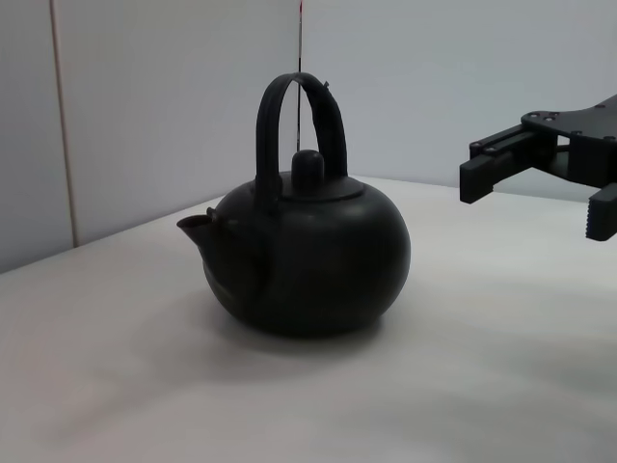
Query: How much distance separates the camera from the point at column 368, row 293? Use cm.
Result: 34.4 centimeters
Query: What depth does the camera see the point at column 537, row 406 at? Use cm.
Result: 30.1 centimeters
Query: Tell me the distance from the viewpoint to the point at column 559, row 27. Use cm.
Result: 67.4 centimeters
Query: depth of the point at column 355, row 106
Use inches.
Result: 31.8 inches
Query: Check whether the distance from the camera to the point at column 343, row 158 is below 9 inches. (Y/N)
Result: N
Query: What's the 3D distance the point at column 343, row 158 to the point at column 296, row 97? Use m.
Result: 0.454 meters
